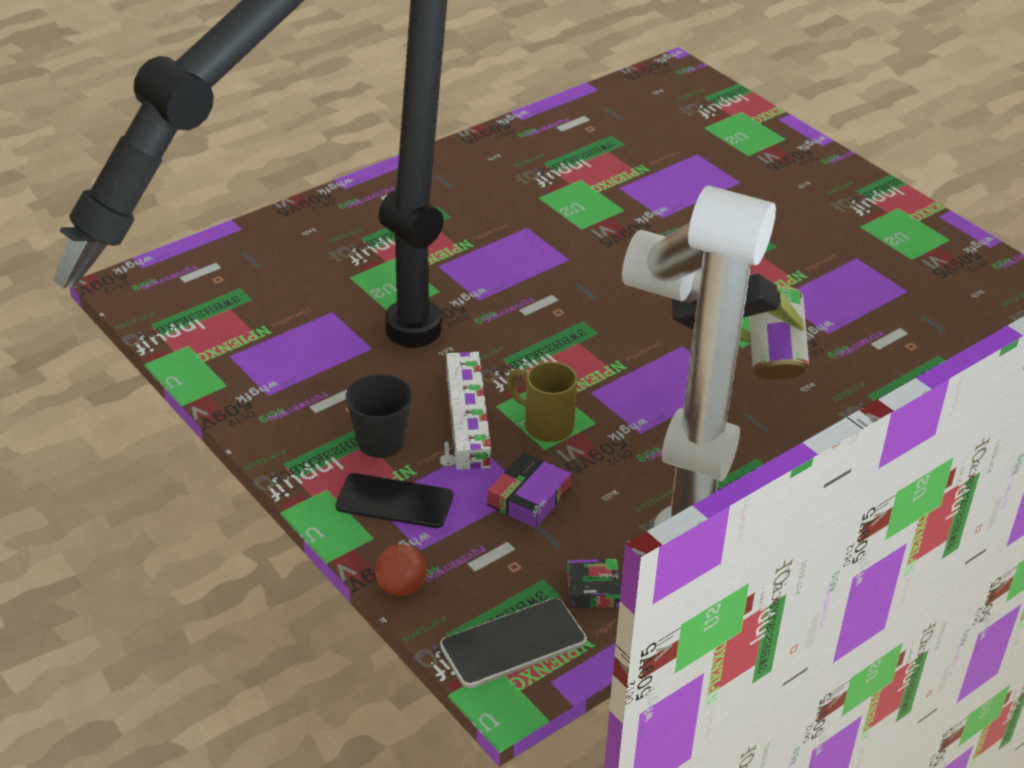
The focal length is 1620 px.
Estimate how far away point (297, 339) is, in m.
2.326
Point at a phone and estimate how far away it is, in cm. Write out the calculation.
Pixel: (512, 642)
Edge pixels: (451, 665), (574, 619)
Apparent size = √((574 - 451)² + (665 - 619)²) = 131 px
Actual size ≈ 16.0 cm
Distance from the camera = focal length × actual size / apparent size = 1620 × 16.0 / 131 = 197.9 cm
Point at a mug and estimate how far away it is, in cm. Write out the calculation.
Pixel: (547, 400)
Edge pixels: (542, 363), (542, 440)
Apparent size = 440 - 363 = 77 px
Actual size ≈ 10.3 cm
Distance from the camera = focal length × actual size / apparent size = 1620 × 10.3 / 77 = 216.7 cm
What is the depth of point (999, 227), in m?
3.984
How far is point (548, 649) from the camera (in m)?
1.890
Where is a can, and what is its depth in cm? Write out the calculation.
Pixel: (779, 342)
Edge pixels: (750, 335), (805, 330)
Apparent size = √((805 - 750)² + (335 - 330)²) = 55 px
Actual size ≈ 7.3 cm
Distance from the camera = focal length × actual size / apparent size = 1620 × 7.3 / 55 = 215.0 cm
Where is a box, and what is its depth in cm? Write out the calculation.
Pixel: (529, 489)
Edge pixels: (500, 476), (557, 502)
Apparent size = √((557 - 500)² + (502 - 476)²) = 63 px
Actual size ≈ 8.2 cm
Distance from the camera = focal length × actual size / apparent size = 1620 × 8.2 / 63 = 210.9 cm
